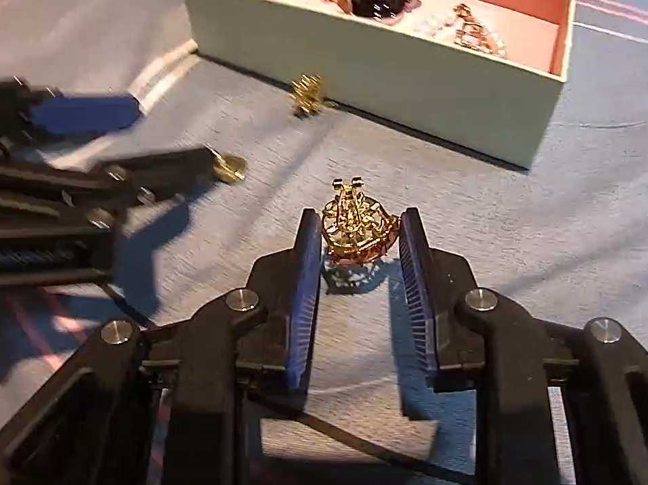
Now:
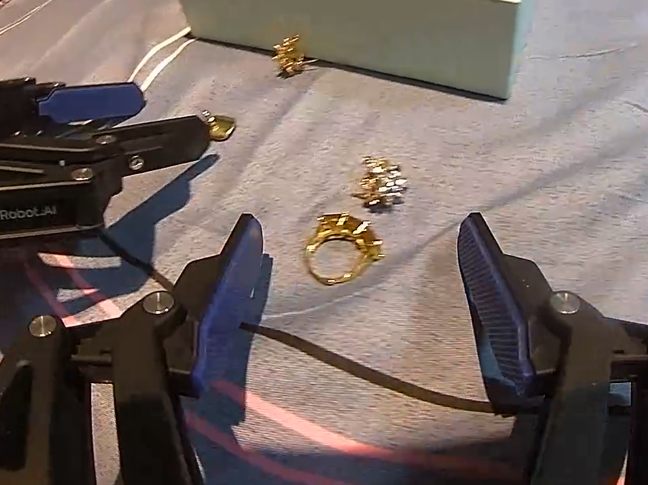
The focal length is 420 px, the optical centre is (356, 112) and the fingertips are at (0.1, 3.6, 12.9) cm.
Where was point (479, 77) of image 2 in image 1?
[507, 145]
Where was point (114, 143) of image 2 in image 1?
[124, 177]
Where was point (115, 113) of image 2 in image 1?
[110, 127]
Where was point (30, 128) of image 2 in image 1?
[17, 133]
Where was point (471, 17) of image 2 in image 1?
[513, 89]
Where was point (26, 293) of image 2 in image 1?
[14, 316]
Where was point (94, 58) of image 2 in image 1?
[89, 59]
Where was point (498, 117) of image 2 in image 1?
[522, 189]
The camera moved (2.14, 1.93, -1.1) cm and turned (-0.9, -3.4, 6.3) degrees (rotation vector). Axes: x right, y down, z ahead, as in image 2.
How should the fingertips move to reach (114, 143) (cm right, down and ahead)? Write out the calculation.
In image 1: (124, 177)
Lens distortion: too large to triangulate
Estimated depth ≈ 12.3 cm
Right of the camera ≈ -8.1 cm
Down from the camera ≈ 1.0 cm
From the fingertips = (right, down, depth) - fingertips = (-8.1, 1.0, 12.3) - (0.1, 3.6, 12.9) = (-8.2, -2.6, -0.6) cm
Is that point where the fingertips would close? no
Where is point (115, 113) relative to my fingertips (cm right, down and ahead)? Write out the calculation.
In image 1: (110, 127)
Lens distortion: too large to triangulate
Estimated depth ≈ 19.5 cm
Right of the camera ≈ -12.7 cm
Down from the camera ≈ 0.0 cm
From the fingertips = (right, down, depth) - fingertips = (-12.7, 0.0, 19.5) - (0.1, 3.6, 12.9) = (-12.8, -3.6, 6.6) cm
Is that point where the fingertips would close? no
